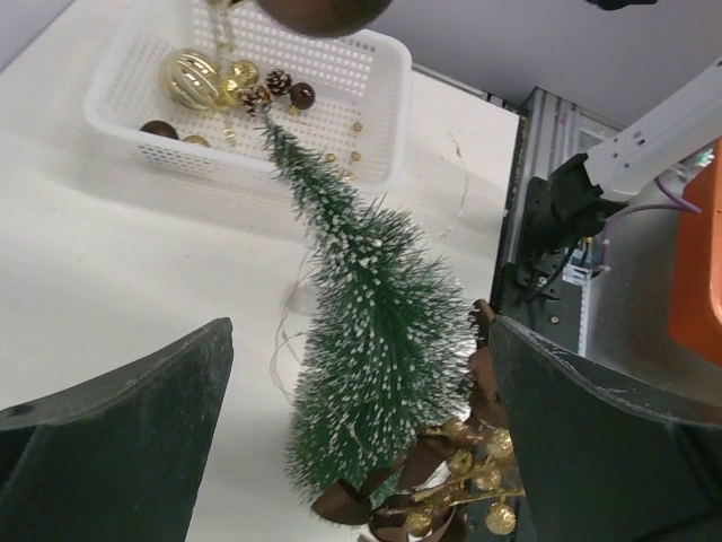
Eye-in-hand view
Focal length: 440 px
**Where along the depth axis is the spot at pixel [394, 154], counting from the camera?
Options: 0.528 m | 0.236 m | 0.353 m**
0.528 m

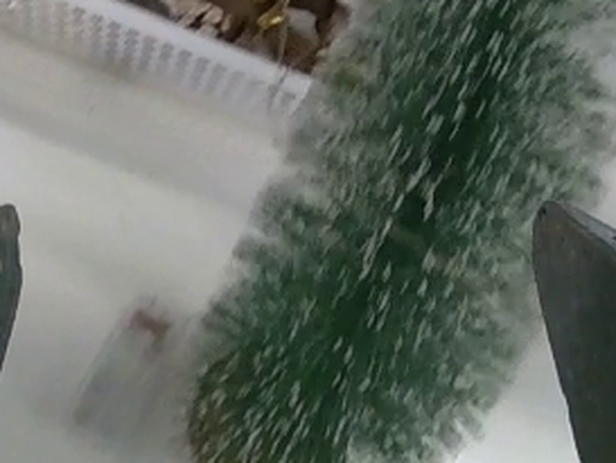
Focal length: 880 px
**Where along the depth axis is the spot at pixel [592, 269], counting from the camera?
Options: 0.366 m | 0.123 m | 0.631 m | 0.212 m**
0.123 m

